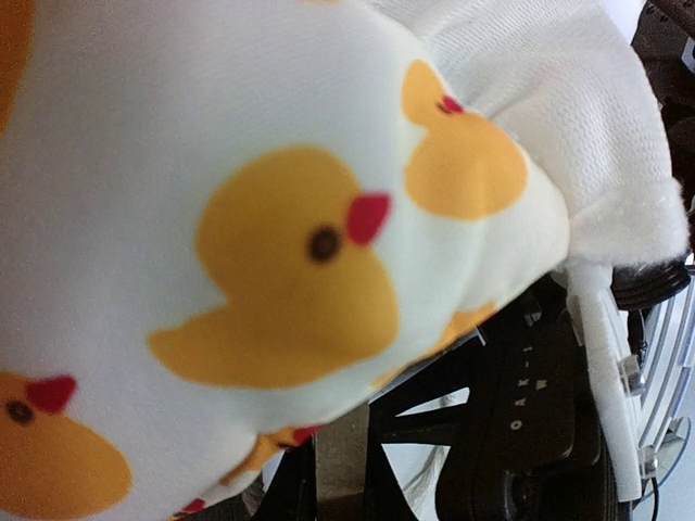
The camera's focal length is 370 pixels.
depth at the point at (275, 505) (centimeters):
5.9
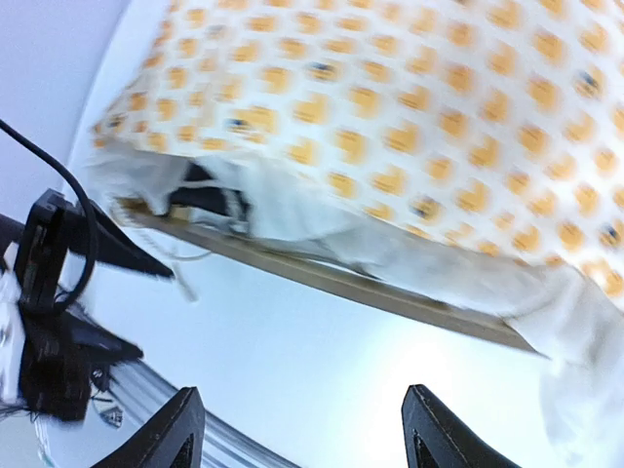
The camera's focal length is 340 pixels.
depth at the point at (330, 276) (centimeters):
20.4
